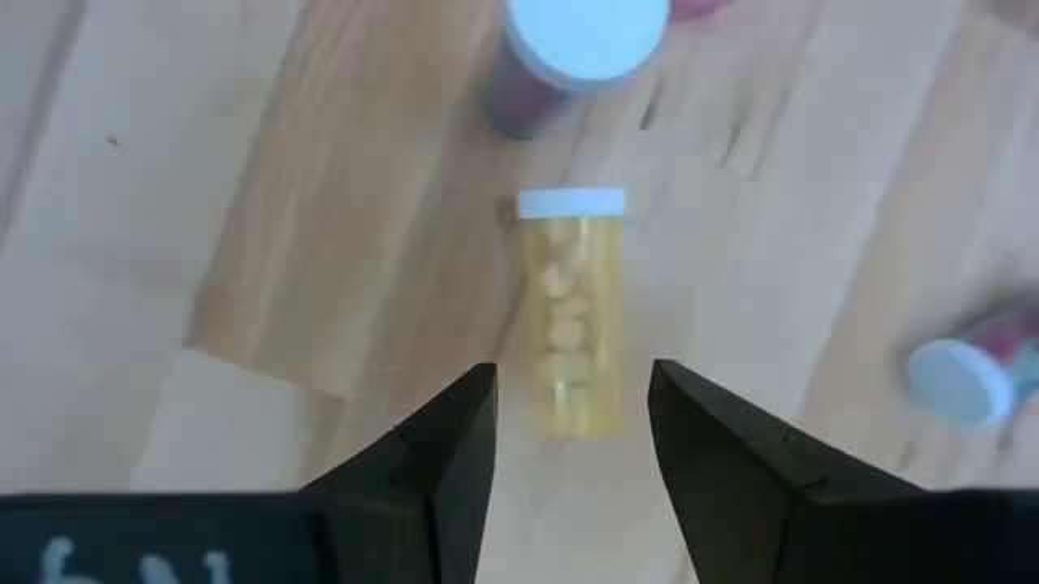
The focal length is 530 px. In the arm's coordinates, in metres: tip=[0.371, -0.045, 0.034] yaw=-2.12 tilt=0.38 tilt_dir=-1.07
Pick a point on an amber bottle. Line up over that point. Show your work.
Amber bottle: at (569, 313)
Where the gripper would land: (541, 358)
Error right in the picture ~ 0.007 m
Error up in the picture ~ 0.012 m
Picture right, in the arm's axes = (cos(yaw), sin(yaw)) = (cos(-2.12), sin(-2.12)) = (-0.522, -0.853)
Picture up, in the arm's axes = (-sin(yaw), cos(yaw)) = (0.853, -0.522)
Move = error right * picture right + error up * picture up = 0.007 * (-0.522, -0.853) + 0.012 * (0.853, -0.522) = (0.007, -0.012) m
Goal = tip + move = (0.371, -0.045) + (0.007, -0.012) = (0.378, -0.057) m
Length of the move = sqrt(0.007**2 + (-0.012)**2) = 0.014 m
Lined up before the move (within 0.02 m)? 0.014 < 0.02, so yes
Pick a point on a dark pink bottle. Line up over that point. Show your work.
Dark pink bottle: at (569, 51)
Where the gripper would land: (541, 358)
Error right in the picture ~ -0.009 m, after correcting for the viewing angle (in raw pixels, the point is right of the landing spot)
Error up in the picture ~ 0.058 m
Picture right, in the arm's axes = (cos(yaw), sin(yaw)) = (cos(-2.12), sin(-2.12)) = (-0.522, -0.853)
Picture up, in the arm's axes = (-sin(yaw), cos(yaw)) = (0.853, -0.522)
Move = error right * picture right + error up * picture up = -0.009 * (-0.522, -0.853) + 0.058 * (0.853, -0.522) = (0.054, -0.023) m
Goal = tip + move = (0.371, -0.045) + (0.054, -0.023) = (0.425, -0.068) m
Length of the move = sqrt(0.054**2 + (-0.023)**2) = 0.059 m
Lined up before the move (within 0.02 m)? 0.059 >= 0.02, so no
